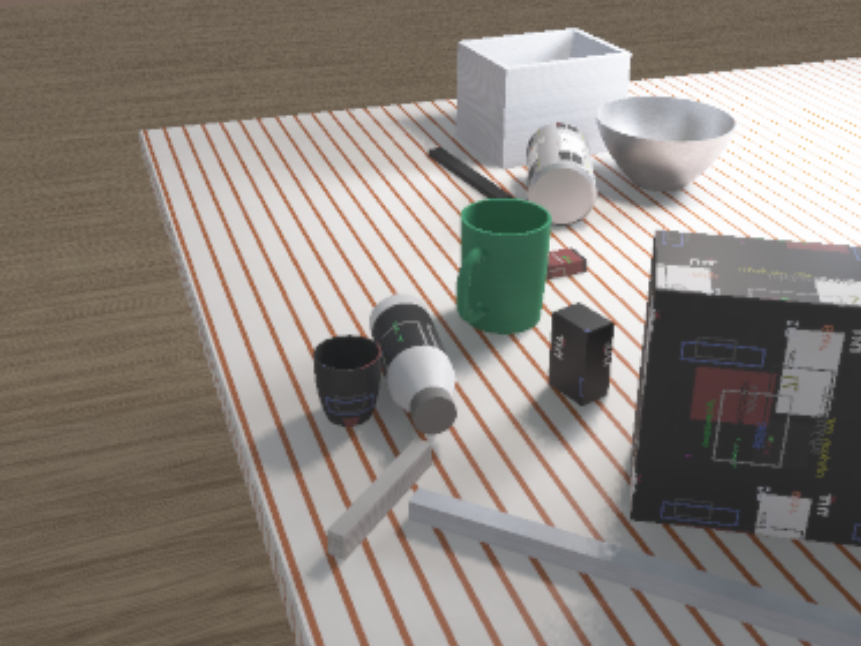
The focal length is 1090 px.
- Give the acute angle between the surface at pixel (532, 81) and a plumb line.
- Approx. 0°.
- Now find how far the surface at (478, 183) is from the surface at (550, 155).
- Approx. 0.107 metres.
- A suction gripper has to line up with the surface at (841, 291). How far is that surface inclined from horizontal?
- Approx. 0°.
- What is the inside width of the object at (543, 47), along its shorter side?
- Approx. 0.104 metres.
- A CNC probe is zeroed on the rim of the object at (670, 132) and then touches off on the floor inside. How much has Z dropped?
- Approx. 0.068 metres.
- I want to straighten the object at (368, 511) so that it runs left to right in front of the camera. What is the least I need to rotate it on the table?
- Approx. 61°.
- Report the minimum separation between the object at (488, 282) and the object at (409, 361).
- Approx. 0.021 metres.
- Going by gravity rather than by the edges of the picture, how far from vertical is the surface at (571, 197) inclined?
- Approx. 0°.
